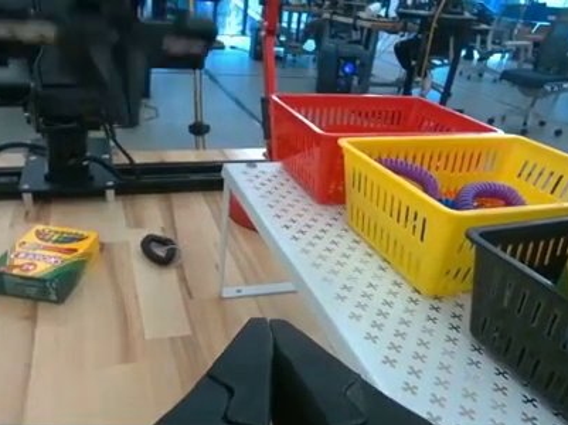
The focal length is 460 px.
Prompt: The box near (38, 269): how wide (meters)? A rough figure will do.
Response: roughly 0.08 meters

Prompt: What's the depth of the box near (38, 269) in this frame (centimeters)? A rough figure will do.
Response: roughly 44 centimeters

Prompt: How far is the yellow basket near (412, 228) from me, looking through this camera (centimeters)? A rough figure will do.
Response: roughly 24 centimeters

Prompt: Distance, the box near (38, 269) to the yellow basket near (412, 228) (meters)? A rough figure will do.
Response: roughly 0.34 meters

